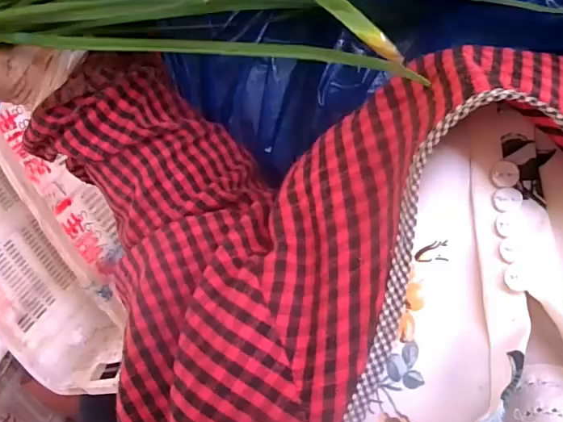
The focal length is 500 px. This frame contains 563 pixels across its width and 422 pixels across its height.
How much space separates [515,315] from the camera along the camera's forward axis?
0.170 meters

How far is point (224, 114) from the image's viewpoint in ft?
1.292

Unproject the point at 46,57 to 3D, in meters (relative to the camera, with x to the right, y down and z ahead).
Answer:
(-0.159, -0.092, 0.291)

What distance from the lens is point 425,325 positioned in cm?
18.7

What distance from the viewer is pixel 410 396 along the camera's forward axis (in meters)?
0.177

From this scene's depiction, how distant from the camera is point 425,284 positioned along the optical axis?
194 millimetres

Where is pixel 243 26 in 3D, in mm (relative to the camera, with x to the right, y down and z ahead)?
(-32, -140, 362)

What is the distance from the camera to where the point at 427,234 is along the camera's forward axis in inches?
7.92

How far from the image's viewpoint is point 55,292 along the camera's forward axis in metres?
1.095

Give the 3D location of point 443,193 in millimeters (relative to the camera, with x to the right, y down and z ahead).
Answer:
(69, -7, 204)

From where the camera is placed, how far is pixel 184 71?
37.6 centimetres

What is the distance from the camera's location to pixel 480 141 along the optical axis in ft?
0.678
